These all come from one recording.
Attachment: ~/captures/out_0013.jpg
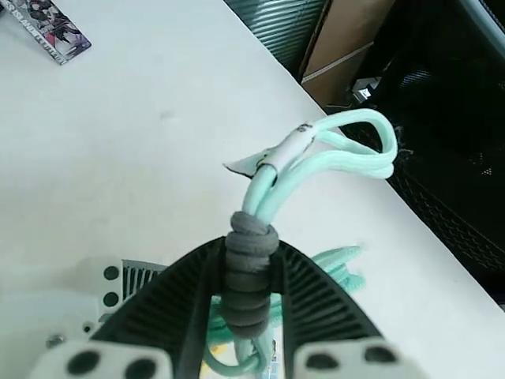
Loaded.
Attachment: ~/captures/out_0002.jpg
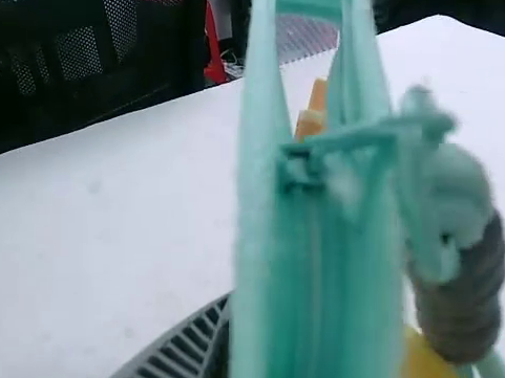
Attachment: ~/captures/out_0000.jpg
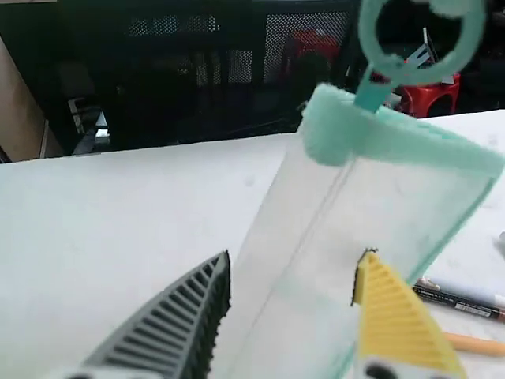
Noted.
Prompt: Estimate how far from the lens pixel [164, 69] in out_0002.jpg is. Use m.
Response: It's about 0.682 meters away.

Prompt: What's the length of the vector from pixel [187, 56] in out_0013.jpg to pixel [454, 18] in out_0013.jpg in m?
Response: Close to 0.326 meters.

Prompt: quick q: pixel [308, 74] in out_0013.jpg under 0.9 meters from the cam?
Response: No

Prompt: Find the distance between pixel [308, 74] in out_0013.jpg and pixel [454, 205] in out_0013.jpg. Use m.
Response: Around 0.758 meters.

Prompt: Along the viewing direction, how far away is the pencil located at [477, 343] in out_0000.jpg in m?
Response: 0.282 meters or so.

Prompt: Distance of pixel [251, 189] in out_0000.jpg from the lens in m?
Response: Somewhere near 0.426 meters.

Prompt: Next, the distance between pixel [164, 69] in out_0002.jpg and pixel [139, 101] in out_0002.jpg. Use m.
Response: Around 0.057 meters, point to point.

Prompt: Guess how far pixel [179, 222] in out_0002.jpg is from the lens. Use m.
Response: The camera is 0.367 meters from pixel [179, 222] in out_0002.jpg.

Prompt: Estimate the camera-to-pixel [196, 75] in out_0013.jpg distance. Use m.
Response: I'd say 0.462 meters.

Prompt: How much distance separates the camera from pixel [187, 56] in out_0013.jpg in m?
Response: 0.472 meters from the camera.

